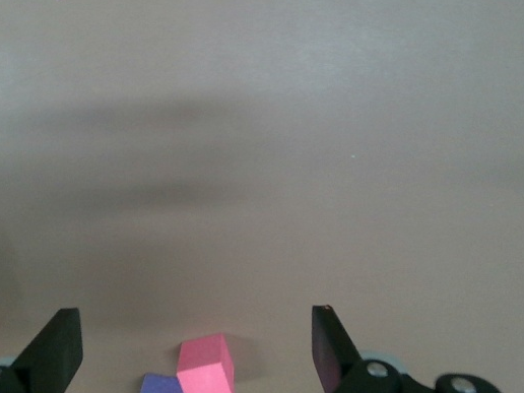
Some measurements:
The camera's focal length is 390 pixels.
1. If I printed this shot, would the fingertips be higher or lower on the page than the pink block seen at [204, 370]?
In the shot, the fingertips appear higher than the pink block seen at [204, 370].
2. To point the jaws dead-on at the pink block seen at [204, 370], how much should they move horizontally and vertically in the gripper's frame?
Left 1 centimetre / down 23 centimetres.
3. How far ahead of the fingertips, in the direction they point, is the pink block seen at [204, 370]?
Approx. 30 centimetres.
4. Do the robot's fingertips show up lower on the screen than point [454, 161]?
Yes.
